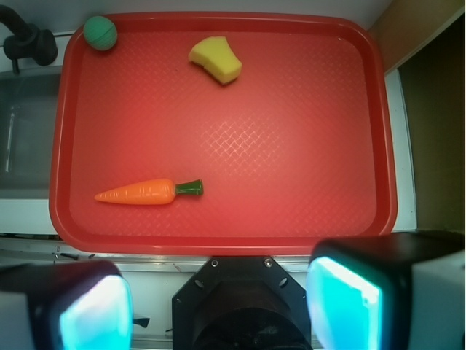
What is the depth value of the green ball seen at [100, 33]? 272 mm or so.
Determine whether the yellow sponge seen at [215, 60] is narrower than 50 mm. Answer yes or no. yes
Planning a pinch grasp: is the green ball seen at [100, 33] narrower than the 73 mm finger gap? Answer yes or no. yes
Checking: how far is the yellow sponge seen at [215, 60] from the carrot seen at [139, 192]? Around 172 mm, point to point.
What's the distance from my viewpoint to the carrot seen at [139, 192]? Around 258 mm.
The green ball seen at [100, 33] from the red tray seen at [292, 146], distance? 264 mm or so.
